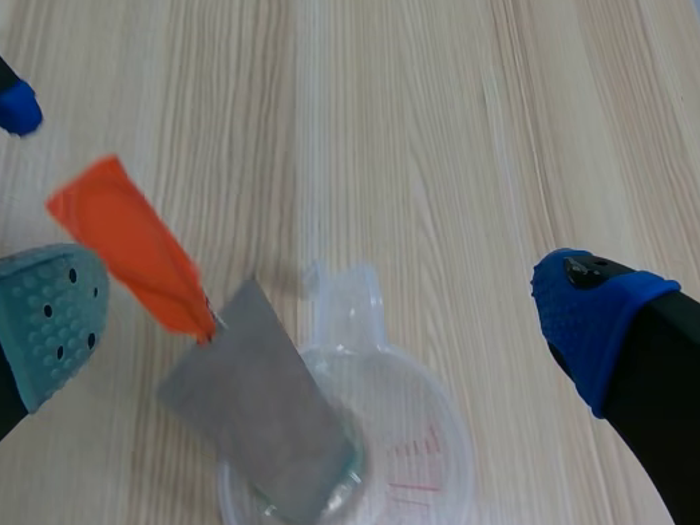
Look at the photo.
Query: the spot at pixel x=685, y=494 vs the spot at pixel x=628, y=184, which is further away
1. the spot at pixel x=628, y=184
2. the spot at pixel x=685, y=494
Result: 1
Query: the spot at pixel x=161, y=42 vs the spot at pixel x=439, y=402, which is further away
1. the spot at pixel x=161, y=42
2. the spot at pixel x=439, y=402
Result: 1
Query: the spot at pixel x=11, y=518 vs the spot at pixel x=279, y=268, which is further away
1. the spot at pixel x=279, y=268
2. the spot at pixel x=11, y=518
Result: 1
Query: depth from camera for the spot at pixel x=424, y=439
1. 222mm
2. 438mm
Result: 1
